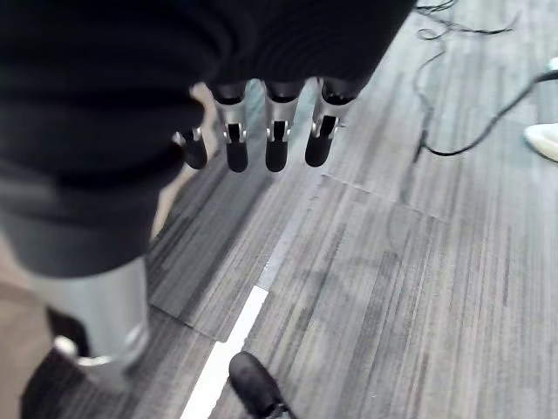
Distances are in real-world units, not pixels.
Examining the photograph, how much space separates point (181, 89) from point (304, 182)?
2.258 ft

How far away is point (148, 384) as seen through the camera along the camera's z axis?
21.14 inches

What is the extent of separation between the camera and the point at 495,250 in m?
0.66

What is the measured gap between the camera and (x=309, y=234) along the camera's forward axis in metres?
0.68

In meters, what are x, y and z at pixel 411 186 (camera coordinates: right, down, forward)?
(0.371, -0.104, 0.735)

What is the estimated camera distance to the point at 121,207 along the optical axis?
6.9 centimetres

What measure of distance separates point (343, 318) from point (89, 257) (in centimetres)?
58.7

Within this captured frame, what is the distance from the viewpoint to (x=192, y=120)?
2.87 inches

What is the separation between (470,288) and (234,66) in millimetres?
743

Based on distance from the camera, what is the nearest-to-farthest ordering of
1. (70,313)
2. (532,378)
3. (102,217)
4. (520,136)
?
(102,217), (70,313), (532,378), (520,136)

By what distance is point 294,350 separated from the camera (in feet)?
1.86

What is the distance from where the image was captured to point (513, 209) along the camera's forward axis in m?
0.71

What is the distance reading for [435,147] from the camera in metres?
0.79

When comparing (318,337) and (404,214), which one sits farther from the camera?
(404,214)

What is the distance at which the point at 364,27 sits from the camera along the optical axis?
0.220 ft

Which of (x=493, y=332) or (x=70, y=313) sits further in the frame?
(x=493, y=332)

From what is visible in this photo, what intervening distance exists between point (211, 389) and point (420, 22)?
1405mm

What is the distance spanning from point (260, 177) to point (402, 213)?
38.3 cm

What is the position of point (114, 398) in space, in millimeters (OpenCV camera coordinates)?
(-304, 333, 525)

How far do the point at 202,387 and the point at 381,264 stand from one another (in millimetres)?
466

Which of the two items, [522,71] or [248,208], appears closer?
[248,208]

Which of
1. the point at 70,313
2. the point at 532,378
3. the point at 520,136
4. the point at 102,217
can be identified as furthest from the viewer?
the point at 520,136

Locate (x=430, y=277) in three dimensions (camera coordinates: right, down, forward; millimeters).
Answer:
(365, 120, 635)
